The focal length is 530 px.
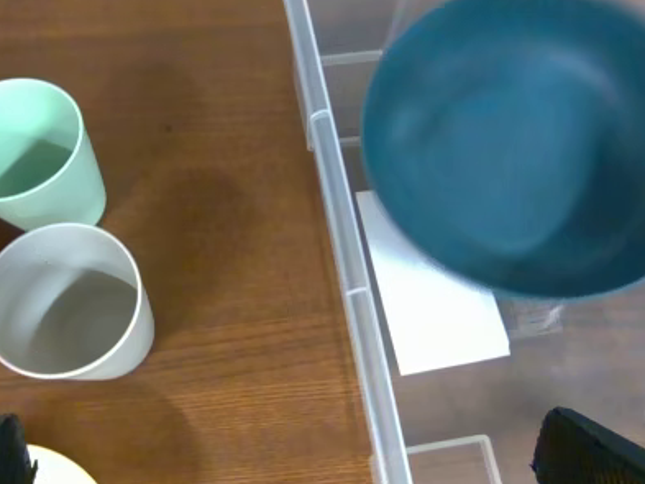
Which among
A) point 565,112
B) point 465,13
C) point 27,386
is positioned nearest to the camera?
point 27,386

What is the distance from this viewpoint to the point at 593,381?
335mm

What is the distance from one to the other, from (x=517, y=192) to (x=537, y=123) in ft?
0.16

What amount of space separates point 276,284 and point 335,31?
18.8 cm

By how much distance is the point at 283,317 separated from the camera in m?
0.34

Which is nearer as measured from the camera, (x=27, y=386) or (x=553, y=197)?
(x=27, y=386)

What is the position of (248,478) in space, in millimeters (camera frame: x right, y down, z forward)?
(-43, 135, 299)

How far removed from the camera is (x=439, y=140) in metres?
0.35

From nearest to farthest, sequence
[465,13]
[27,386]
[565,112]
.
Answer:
[27,386]
[465,13]
[565,112]

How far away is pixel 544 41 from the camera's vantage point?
0.34 m

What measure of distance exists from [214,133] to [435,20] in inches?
6.54

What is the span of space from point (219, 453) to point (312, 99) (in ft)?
0.67

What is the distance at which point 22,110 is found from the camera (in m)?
0.30

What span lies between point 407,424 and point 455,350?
54mm

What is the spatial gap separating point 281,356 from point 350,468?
0.248 feet

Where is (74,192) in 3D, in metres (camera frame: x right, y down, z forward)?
(-0.141, -0.028, 0.295)

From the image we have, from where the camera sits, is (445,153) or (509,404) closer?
(509,404)

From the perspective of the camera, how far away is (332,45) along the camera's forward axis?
400 mm

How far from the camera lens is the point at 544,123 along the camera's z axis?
1.163ft

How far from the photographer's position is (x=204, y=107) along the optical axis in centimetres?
39.1

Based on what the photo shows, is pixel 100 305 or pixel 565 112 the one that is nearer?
pixel 100 305

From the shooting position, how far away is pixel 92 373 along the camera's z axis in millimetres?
251

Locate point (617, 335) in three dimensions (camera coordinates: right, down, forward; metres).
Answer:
(0.187, 0.060, 0.348)
